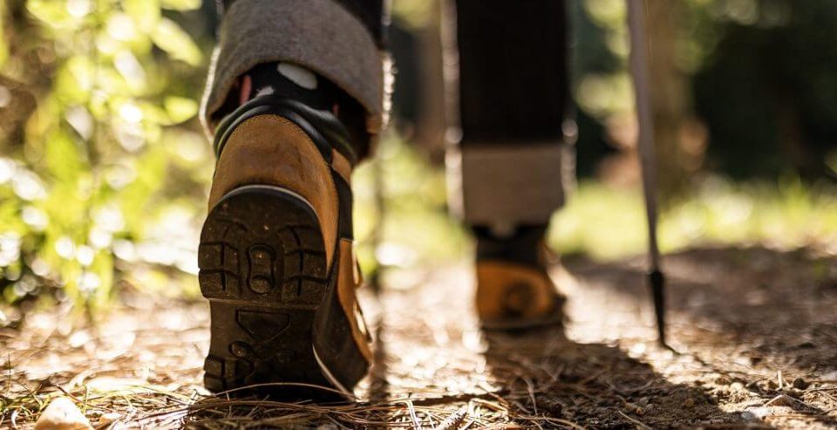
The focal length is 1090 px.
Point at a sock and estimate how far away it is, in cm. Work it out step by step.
Position in the image: (307, 95)
Opposite edges: (249, 71), (364, 123)
Span in pixels = √((364 - 249)² + (123 - 71)²) = 126 px
Physical span ≈ 8.4 cm
Distance from the camera = focal length × physical span / span in pixels = 1090 × 8.4 / 126 = 72.7 cm
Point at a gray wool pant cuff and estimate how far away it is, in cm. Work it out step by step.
Position in the image: (509, 182)
Opposite edges: (449, 188), (574, 175)
Span in pixels = √((574 - 449)² + (188 - 175)²) = 126 px
Physical span ≈ 11.4 cm
Distance from the camera = focal length × physical span / span in pixels = 1090 × 11.4 / 126 = 98.6 cm
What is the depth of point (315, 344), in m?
0.701
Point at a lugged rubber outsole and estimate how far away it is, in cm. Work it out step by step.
Position in the image: (262, 290)
Opposite edges: (261, 185), (264, 389)
Span in pixels = √((264 - 261)² + (389 - 185)²) = 204 px
Physical span ≈ 12.7 cm
Distance from the camera = focal length × physical span / span in pixels = 1090 × 12.7 / 204 = 67.9 cm
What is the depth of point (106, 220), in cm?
98.4
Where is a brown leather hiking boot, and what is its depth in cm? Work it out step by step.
Position in the image: (282, 253)
Opposite edges: (276, 98), (287, 389)
Span in pixels = √((287 - 276)² + (389 - 98)²) = 291 px
Physical span ≈ 18.4 cm
Distance from the camera = focal length × physical span / span in pixels = 1090 × 18.4 / 291 = 68.9 cm
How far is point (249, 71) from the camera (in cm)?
72.7
